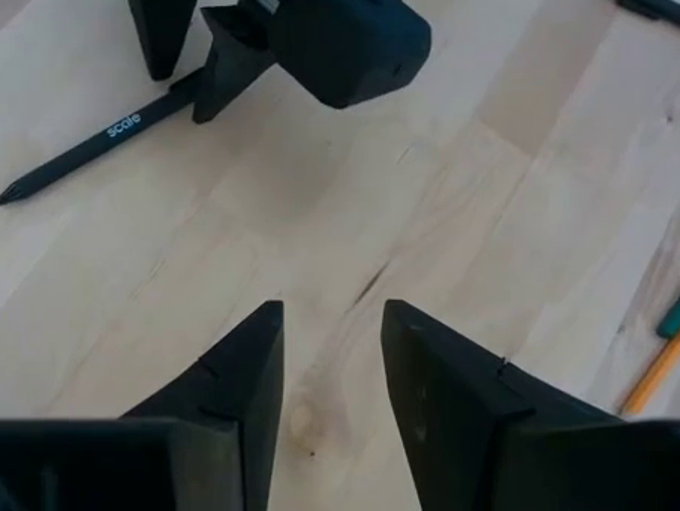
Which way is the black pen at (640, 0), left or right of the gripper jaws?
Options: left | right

right

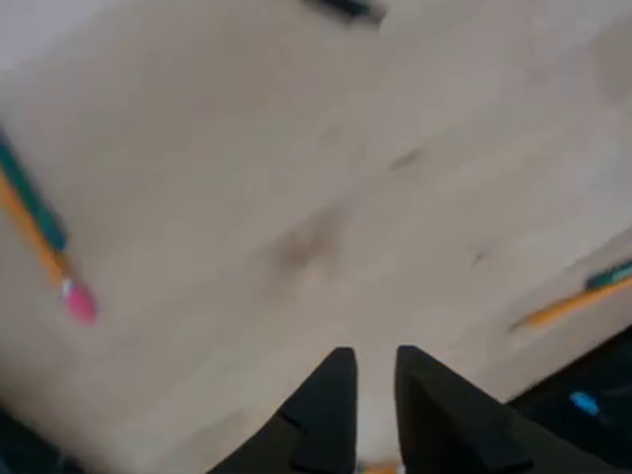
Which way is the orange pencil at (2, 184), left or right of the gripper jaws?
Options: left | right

left

